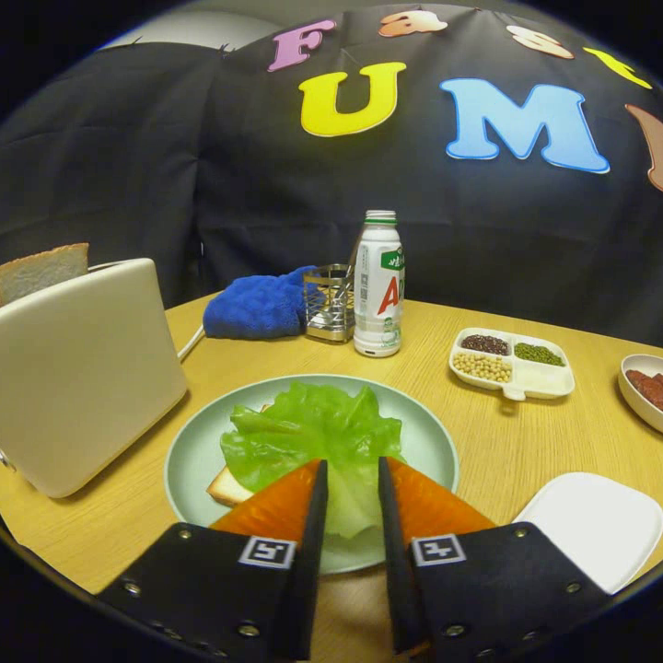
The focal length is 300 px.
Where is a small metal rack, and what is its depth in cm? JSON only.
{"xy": [329, 302], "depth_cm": 42.5}
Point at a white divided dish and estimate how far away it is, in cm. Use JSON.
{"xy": [515, 379], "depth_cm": 30.8}
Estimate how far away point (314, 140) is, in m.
0.629
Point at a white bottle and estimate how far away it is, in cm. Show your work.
Pixel: (378, 285)
Edge pixels: (353, 283), (402, 283)
Size in the image = 402 - 353 = 49 px
Physical size ≈ 6.2 cm
Depth = focal length × physical size / size in the image = 300 × 6.2 / 49 = 38.0 cm
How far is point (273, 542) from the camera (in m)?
0.065
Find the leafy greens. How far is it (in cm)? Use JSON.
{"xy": [307, 428], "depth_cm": 17.9}
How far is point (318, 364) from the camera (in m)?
0.384
